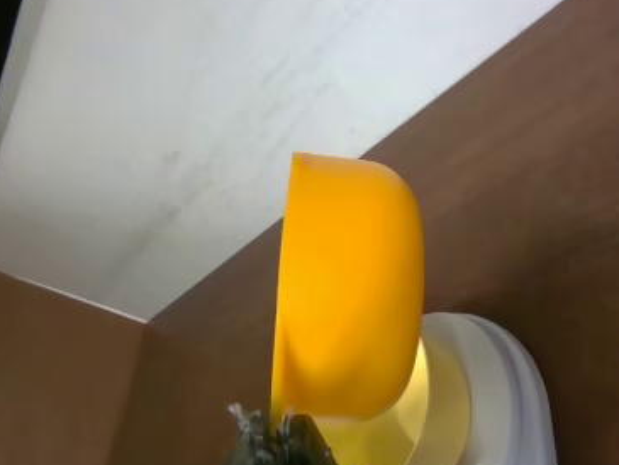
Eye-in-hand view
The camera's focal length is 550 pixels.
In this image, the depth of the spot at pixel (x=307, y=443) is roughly 7.8 cm.
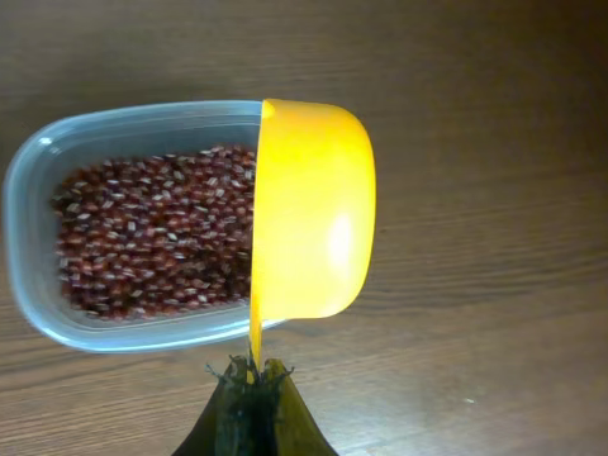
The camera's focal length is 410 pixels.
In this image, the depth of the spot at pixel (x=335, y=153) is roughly 10.8 cm.
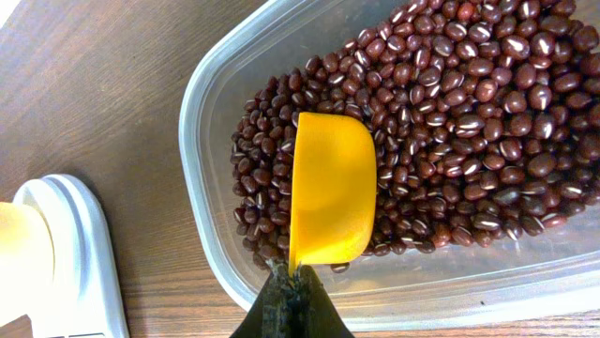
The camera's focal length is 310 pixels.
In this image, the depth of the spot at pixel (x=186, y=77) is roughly 24.4 cm.
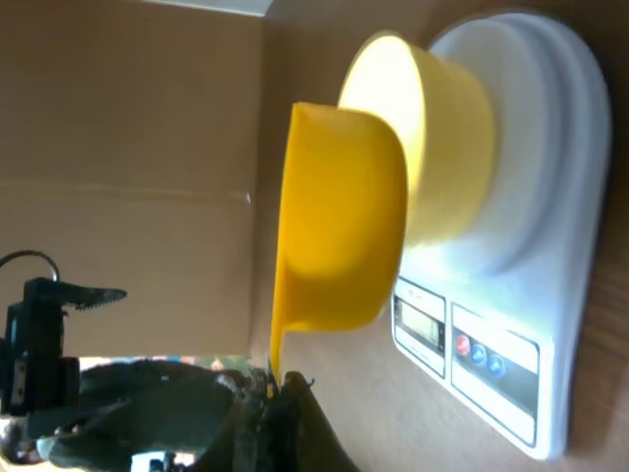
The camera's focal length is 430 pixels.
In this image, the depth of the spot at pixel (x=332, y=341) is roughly 52.2 cm.
